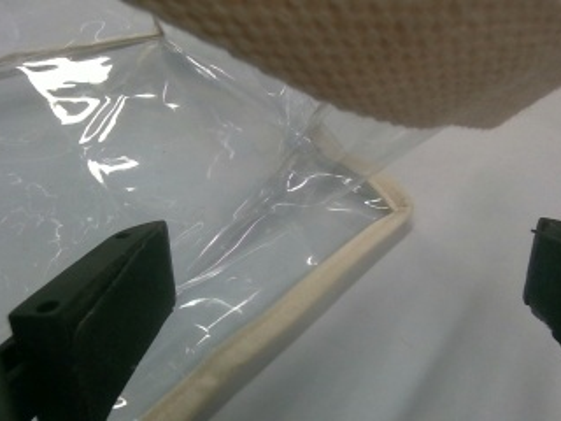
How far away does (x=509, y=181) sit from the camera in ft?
0.663

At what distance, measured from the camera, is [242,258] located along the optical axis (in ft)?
0.525

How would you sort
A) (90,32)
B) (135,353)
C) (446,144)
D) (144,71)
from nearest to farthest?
(135,353)
(446,144)
(144,71)
(90,32)

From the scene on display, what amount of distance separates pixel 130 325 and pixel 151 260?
0.045ft

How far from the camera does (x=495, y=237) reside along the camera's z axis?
17.4 cm

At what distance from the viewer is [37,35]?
0.932 ft

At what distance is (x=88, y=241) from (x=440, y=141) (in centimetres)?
19.5

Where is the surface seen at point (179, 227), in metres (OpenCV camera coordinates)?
(-0.044, 0.007, 0.171)

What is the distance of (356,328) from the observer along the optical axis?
0.141 metres

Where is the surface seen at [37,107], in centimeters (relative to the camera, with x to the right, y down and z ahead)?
(-13.7, -5.8, 22.4)

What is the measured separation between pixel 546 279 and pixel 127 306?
3.45 inches

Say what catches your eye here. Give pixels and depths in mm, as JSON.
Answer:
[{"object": "beige strap", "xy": [395, 53], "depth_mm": 45}]

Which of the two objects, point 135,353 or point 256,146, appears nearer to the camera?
point 135,353

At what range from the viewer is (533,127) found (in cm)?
24.1

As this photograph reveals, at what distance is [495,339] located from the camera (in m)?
0.140

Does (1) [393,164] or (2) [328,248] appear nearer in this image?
(2) [328,248]

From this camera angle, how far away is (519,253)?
168 millimetres

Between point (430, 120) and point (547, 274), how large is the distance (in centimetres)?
4.9
